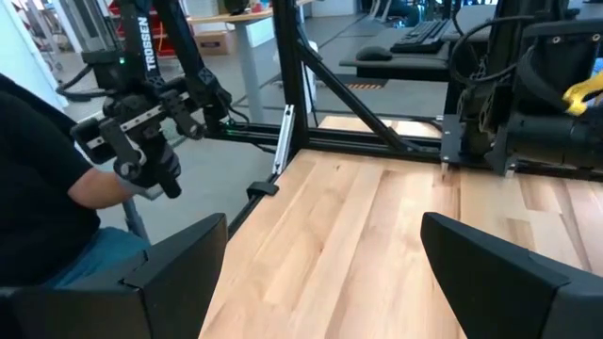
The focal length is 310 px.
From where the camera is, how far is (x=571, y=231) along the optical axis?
42.9cm

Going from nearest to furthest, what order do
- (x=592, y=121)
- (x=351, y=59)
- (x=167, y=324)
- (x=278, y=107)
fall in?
(x=167, y=324)
(x=592, y=121)
(x=351, y=59)
(x=278, y=107)

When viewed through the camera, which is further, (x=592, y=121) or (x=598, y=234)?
(x=598, y=234)

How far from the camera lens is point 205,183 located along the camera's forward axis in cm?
217.2

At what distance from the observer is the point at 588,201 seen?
0.47 m

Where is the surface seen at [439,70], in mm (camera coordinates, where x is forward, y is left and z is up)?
(922, -427, 310)

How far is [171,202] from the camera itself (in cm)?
202.0

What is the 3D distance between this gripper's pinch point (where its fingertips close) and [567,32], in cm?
29.3

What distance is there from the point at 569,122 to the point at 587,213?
0.919 ft

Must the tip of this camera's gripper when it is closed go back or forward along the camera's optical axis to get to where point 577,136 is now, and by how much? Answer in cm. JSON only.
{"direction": "forward", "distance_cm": 16.0}

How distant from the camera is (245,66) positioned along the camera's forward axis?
100.30 inches

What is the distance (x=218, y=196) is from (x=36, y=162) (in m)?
1.43

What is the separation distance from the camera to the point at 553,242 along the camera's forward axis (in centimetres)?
41.7

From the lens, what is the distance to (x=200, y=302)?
0.277ft

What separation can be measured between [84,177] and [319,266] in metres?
0.57

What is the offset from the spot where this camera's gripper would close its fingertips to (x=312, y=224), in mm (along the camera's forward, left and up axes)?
(390, -11, -68)

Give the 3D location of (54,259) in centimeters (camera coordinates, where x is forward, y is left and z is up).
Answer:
(63.7, 51.8, -18.5)

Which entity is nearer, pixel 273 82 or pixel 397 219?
pixel 397 219

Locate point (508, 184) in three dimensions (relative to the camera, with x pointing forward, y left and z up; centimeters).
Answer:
(52.7, -36.5, -2.2)

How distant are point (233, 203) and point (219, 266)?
188.7 cm

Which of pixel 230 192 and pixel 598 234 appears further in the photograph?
pixel 230 192

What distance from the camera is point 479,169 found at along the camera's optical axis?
1.865 feet

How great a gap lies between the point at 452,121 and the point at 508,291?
70.1 cm

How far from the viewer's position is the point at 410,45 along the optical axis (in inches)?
40.27

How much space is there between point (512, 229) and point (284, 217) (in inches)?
13.72

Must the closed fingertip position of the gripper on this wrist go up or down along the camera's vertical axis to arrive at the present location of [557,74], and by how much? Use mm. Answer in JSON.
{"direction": "up", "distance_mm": 105}

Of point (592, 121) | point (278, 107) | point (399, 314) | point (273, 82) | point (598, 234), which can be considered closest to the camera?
point (592, 121)
